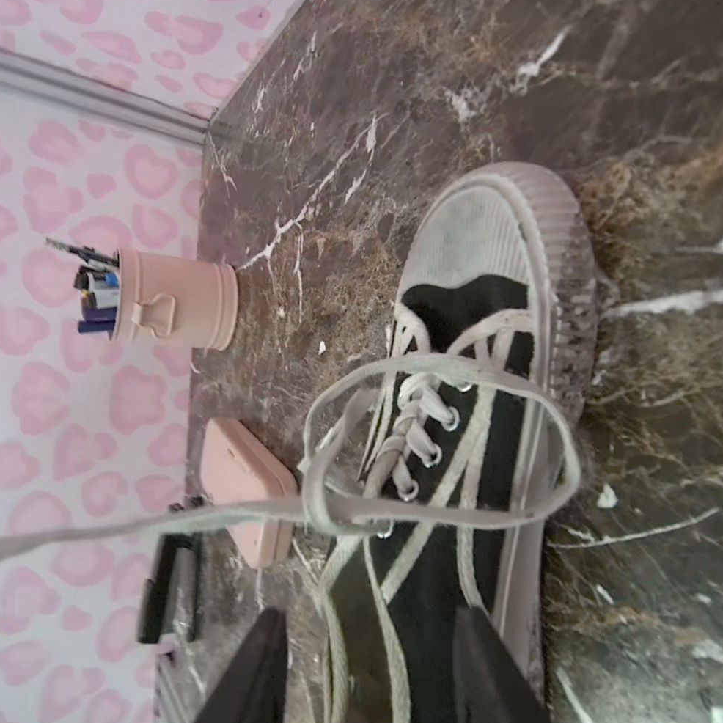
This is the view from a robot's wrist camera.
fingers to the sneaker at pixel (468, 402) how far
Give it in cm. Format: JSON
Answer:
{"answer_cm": 10.1}
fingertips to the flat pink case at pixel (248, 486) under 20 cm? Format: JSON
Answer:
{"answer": false}
